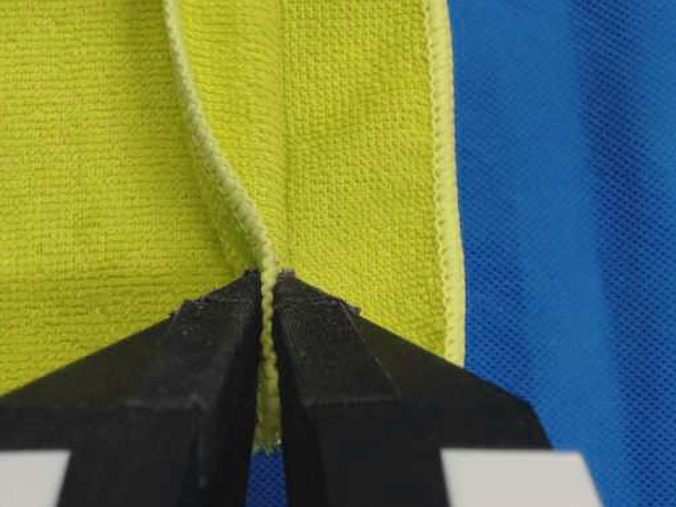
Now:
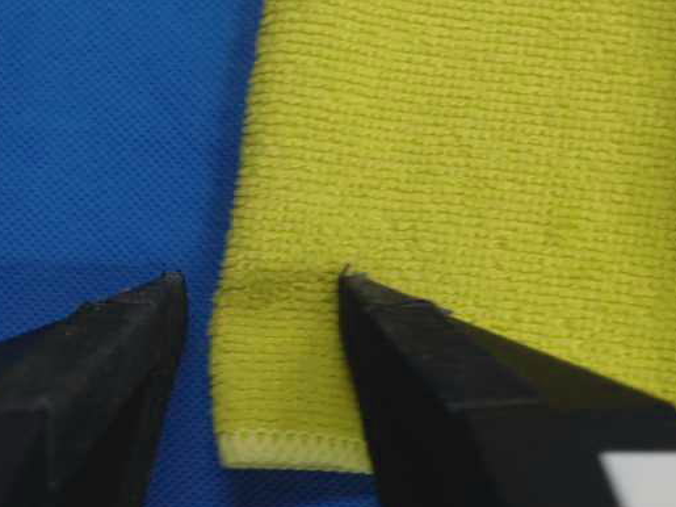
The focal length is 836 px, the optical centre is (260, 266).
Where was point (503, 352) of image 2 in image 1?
on the gripper
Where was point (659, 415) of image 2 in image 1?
on the gripper
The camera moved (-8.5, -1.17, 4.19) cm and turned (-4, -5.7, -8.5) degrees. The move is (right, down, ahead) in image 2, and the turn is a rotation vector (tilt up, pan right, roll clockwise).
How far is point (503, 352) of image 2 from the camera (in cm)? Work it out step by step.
In image 1: it moves with the camera, so can't triangulate
Depth ~ 10.0 cm
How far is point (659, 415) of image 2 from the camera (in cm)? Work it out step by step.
In image 1: it moves with the camera, so can't triangulate
Depth ~ 7.9 cm
